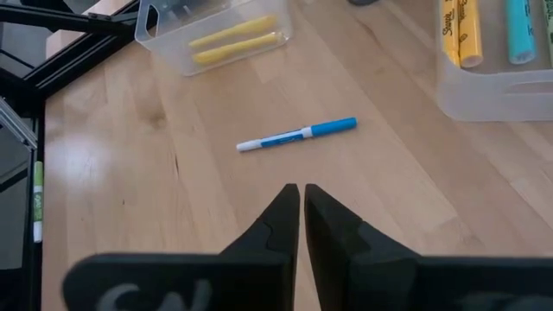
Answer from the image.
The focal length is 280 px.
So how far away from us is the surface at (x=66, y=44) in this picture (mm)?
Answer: About 569 mm.
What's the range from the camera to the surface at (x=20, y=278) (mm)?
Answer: About 369 mm.
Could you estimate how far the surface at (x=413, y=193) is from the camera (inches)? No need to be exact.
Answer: About 10 in.
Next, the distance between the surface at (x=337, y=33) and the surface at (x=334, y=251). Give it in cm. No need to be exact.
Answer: About 34 cm.
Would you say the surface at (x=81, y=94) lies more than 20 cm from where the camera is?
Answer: Yes.
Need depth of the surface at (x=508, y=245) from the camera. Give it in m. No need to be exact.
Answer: About 0.22 m.
